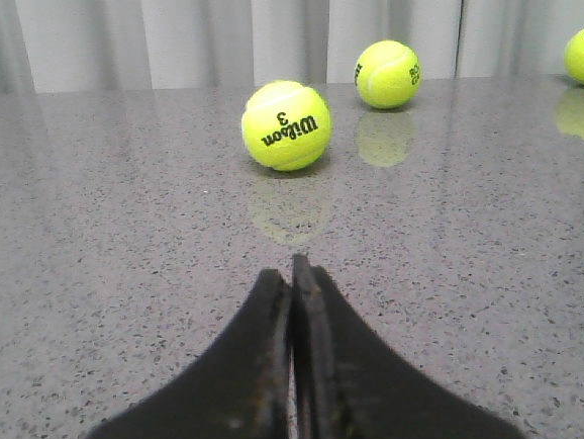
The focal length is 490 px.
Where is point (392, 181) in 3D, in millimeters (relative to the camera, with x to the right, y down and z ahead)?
(74, -28, 365)

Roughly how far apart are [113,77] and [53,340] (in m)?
0.524

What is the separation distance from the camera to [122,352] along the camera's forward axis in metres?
0.224

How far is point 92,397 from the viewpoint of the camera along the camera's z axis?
0.203 m

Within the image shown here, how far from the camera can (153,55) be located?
2.098ft

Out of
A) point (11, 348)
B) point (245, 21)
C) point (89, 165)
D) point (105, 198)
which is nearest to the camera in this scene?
point (11, 348)

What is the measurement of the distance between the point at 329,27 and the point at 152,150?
297mm

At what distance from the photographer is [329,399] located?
0.075m

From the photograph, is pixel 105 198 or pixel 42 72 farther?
pixel 42 72

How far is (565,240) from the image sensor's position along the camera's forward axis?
11.04 inches

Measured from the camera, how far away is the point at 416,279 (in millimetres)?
258

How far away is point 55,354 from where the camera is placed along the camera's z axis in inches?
8.92

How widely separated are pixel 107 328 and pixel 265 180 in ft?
0.575

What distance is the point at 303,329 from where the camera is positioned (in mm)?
102

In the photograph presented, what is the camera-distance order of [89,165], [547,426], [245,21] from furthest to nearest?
1. [245,21]
2. [89,165]
3. [547,426]

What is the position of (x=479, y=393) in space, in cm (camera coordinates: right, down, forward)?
(7.1, 6.5, 19.3)

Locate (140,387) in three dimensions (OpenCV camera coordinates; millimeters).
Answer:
(-61, 68, 206)

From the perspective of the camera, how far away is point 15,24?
2.081 feet

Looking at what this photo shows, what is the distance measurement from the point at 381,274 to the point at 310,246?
48 millimetres

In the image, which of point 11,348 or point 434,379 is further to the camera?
point 11,348

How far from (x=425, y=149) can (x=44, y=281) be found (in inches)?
11.86

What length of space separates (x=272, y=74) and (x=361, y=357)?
0.605 meters

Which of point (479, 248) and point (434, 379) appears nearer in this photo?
point (434, 379)
